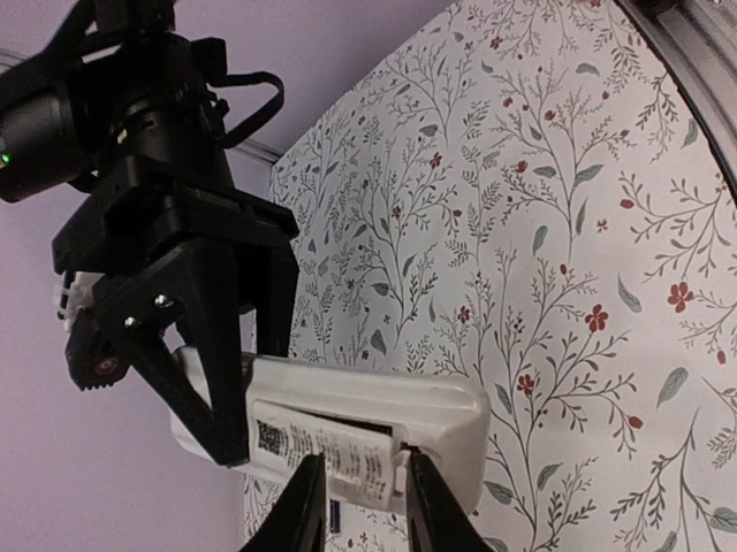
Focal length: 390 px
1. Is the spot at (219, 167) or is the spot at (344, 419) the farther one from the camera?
spot at (219, 167)
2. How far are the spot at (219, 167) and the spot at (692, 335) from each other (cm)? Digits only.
28.1
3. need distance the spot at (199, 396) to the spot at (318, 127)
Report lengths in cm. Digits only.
64.8
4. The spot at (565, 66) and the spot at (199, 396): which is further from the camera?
spot at (565, 66)
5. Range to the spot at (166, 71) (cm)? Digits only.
14.9
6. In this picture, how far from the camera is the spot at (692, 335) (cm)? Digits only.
18.5
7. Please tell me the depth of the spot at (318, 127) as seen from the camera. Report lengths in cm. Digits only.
70.1
